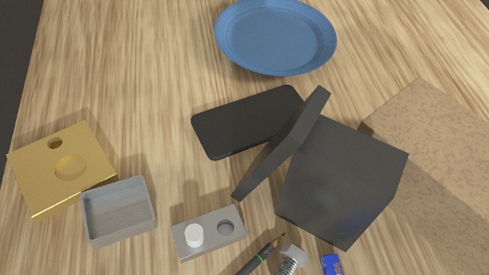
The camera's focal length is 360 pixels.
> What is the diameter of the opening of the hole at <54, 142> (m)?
0.017 m
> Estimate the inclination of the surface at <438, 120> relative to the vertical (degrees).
90 deg
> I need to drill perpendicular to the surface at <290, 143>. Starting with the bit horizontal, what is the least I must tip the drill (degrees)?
0 deg
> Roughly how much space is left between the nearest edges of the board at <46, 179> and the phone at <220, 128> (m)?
0.104 m
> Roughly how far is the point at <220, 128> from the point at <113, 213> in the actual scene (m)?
0.160 m
